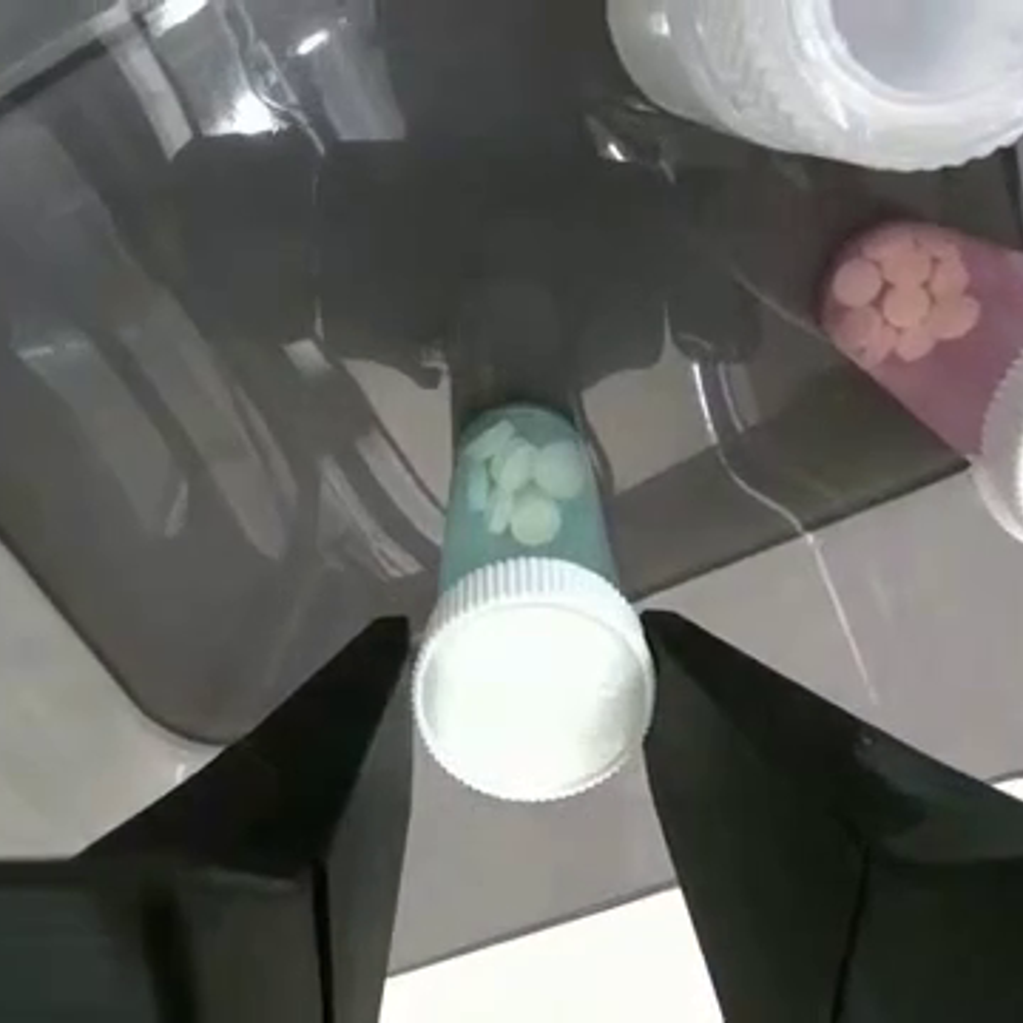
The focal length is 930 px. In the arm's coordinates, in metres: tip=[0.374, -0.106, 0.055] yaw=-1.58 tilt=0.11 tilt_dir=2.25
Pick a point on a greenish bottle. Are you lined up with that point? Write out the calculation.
Greenish bottle: at (521, 615)
Where the gripper would land: (542, 667)
Error right in the picture ≈ -0.002 m
Error up in the picture ≈ 0.015 m
Picture right, in the arm's axes = (cos(yaw), sin(yaw)) = (cos(-1.58), sin(-1.58)) = (-0.009, -1.000)
Picture up, in the arm's axes = (-sin(yaw), cos(yaw)) = (1.000, -0.009)
Move = error right × picture right + error up × picture up = -0.002 × (-0.009, -1.000) + 0.015 × (1.000, -0.009) = (0.015, 0.002) m
Target = tip + move = (0.374, -0.106) + (0.015, 0.002) = (0.389, -0.104) m
Distance to move = √(0.015² + 0.002²) = 0.015 m
Lined up (within 0.02 m)? 0.015 < 0.02, so yes
